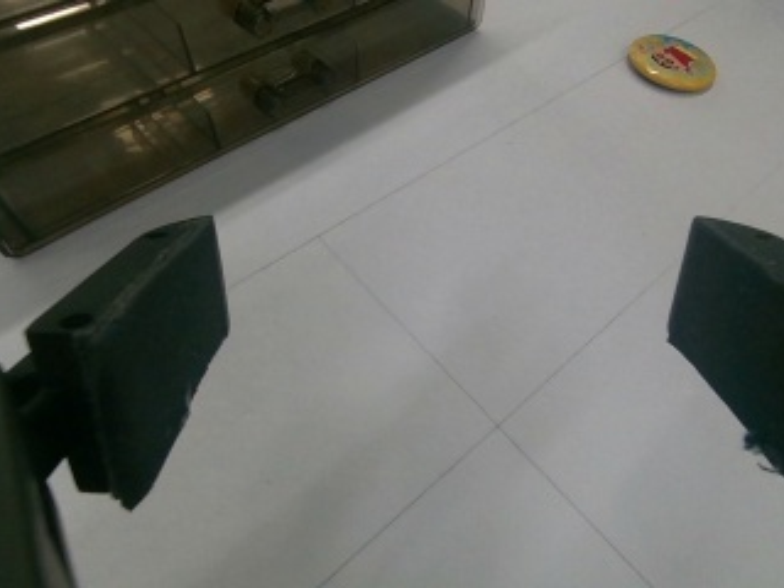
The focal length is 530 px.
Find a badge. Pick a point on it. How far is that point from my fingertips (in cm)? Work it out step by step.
Where the fingertips would meet: at (439, 271), depth: about 10.8 cm
Badge: at (672, 64), depth: about 25.6 cm
Forward = object depth - fingertip depth = 25.6 - 10.8 = 14.8 cm
Right of the fingertips: about 12.0 cm
Down from the fingertips: about -10.7 cm
Total distance = sqrt(forward^2 + right^2 + down^2) = sqrt(14.8^2 + 12.0^2 + (-10.7)^2) = 21.9 cm
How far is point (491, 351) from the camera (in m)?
0.172
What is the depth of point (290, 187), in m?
0.205
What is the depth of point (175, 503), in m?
0.141
